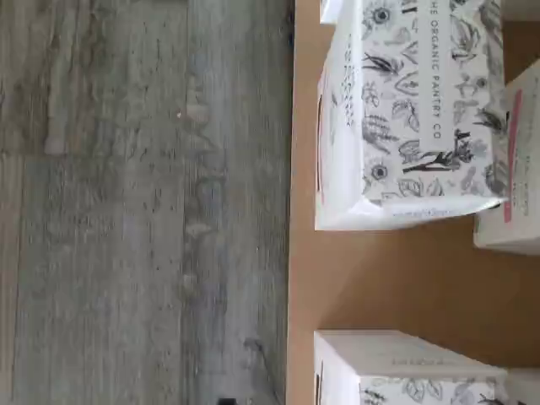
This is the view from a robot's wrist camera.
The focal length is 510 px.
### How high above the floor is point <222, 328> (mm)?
Its height is 0 millimetres.

